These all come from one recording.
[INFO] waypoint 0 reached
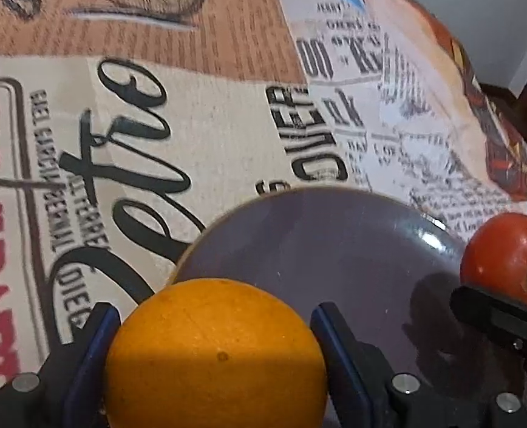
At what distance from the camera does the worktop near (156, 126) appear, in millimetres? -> 255 mm.
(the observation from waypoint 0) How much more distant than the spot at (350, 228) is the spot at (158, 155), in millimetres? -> 35 mm.
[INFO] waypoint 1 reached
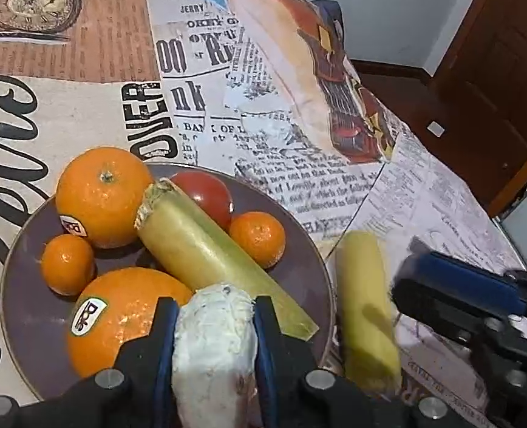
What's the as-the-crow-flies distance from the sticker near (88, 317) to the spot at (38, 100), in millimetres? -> 256 mm.
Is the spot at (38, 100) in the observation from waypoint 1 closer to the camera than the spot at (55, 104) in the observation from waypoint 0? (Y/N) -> N.
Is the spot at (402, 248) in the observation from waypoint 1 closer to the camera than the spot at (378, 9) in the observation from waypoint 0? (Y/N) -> Y.
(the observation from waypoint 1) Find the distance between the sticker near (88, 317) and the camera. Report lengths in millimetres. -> 138 mm.
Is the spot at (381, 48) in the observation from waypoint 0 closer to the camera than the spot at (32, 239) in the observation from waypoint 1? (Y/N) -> N.
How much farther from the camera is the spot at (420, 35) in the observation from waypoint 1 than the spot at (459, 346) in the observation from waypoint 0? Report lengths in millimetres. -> 1628 mm.
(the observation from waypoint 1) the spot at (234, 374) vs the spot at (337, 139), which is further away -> The spot at (337, 139).
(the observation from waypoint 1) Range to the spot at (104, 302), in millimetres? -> 142 mm.
